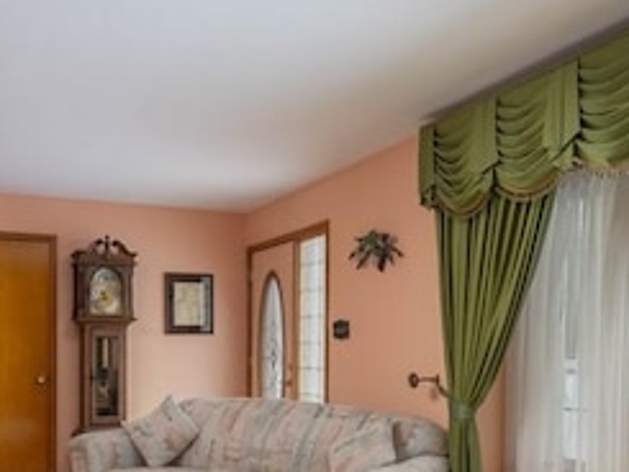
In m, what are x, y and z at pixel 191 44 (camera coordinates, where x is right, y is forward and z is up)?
(-0.52, 3.30, 0.78)

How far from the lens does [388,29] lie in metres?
3.21

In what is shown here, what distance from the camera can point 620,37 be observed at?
3.25 m

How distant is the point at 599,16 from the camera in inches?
124

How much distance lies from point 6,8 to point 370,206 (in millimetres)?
2745

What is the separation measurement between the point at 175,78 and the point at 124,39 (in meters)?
0.47

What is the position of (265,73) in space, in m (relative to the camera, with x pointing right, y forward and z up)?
(-0.23, 3.64, 0.73)

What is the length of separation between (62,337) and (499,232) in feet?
13.3

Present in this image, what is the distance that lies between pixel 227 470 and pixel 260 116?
2.17 meters

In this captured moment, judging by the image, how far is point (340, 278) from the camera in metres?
5.43

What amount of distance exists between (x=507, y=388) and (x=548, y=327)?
44 cm

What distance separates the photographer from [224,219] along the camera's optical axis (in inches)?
282

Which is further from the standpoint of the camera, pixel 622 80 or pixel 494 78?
pixel 494 78

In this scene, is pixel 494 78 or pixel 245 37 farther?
pixel 494 78

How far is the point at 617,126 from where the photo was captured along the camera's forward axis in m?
3.17

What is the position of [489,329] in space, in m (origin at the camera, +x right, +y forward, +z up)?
(0.87, 3.83, -0.49)

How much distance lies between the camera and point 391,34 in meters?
3.26

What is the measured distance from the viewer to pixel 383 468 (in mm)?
3618

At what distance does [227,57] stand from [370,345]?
2.27 m

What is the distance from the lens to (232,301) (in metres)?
7.05
